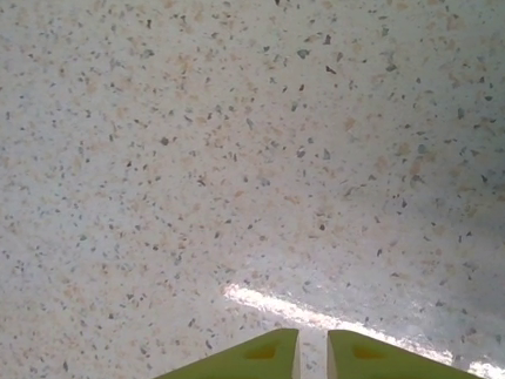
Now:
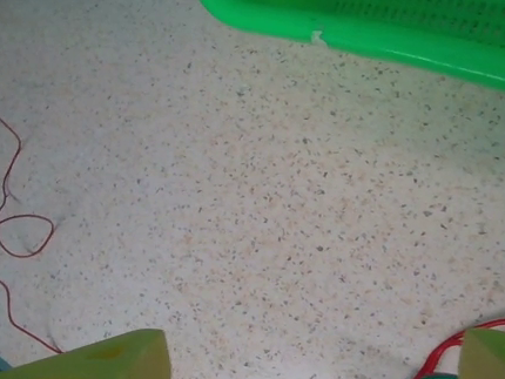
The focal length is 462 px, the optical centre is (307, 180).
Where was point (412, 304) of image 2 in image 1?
[303, 202]
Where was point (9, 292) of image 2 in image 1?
out of view
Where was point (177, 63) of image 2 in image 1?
out of view
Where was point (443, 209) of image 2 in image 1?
[326, 40]
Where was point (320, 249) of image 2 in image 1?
[164, 142]
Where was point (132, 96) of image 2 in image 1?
out of view
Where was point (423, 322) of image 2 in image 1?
[321, 226]
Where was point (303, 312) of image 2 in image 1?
[162, 237]
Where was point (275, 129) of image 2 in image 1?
out of view
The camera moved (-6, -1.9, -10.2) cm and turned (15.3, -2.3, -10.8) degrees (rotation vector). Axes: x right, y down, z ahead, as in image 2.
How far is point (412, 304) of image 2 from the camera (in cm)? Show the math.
Match in image 1: (303, 202)
Lens distortion: small
Without the rotation = (303, 202) rotated by (-15.3, 2.3, 10.8) degrees = (306, 330)
Shift in x = 306 − 412 = -106 px
Pixels from centre = 306 − 307 = -1 px
Depth = (focal length × move right − pixels from centre × move ahead) ÷ shift = (462 × (-6) − (-1) × (-10.2)) ÷ (-106) = (-2772 − 10.2) ÷ (-106) = -2782.2 ÷ (-106) = 26.2 cm
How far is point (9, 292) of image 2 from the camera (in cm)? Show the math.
Match in image 1: out of view, so can't triangulate
Depth ≈ 42.6 cm
